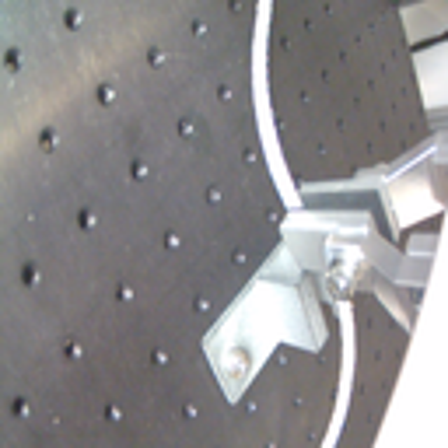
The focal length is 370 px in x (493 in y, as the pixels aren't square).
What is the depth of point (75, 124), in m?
0.118
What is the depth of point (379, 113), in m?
0.239
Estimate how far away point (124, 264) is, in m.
0.129
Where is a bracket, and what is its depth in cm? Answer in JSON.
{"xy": [271, 313], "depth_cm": 16.6}
